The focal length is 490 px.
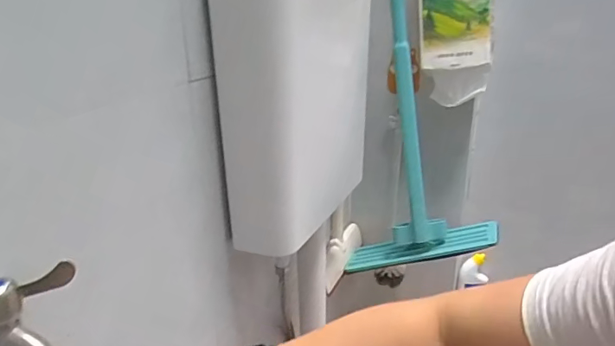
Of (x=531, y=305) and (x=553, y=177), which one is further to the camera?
(x=553, y=177)

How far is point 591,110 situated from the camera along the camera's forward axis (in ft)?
4.032

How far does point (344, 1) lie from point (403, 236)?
548 mm

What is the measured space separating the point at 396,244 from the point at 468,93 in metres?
0.365

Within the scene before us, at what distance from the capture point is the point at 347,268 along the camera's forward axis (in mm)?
1064

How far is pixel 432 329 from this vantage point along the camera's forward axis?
0.349 meters

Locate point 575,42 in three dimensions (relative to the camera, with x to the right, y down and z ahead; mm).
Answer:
(616, -298, 1091)

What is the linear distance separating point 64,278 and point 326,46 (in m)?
0.574

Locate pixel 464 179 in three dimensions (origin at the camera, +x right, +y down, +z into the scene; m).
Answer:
(0.437, 0.018, 1.322)

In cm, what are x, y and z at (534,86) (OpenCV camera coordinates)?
(54.9, -20.9, 114.6)

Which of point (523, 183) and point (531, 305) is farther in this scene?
point (523, 183)

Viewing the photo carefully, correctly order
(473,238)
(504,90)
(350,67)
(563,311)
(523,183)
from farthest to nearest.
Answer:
(523,183) > (504,90) > (473,238) > (350,67) > (563,311)

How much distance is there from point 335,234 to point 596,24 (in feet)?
2.488

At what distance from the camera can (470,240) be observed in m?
0.993

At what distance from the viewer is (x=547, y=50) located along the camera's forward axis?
108.1 centimetres

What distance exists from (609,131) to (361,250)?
2.524ft

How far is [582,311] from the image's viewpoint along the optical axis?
26.5 cm

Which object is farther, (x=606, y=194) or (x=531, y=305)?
(x=606, y=194)

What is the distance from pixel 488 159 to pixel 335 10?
722mm

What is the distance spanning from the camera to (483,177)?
132.7 centimetres

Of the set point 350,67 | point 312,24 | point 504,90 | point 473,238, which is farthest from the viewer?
point 504,90

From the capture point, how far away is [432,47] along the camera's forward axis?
96.0cm

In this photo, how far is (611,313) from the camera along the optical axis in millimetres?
249
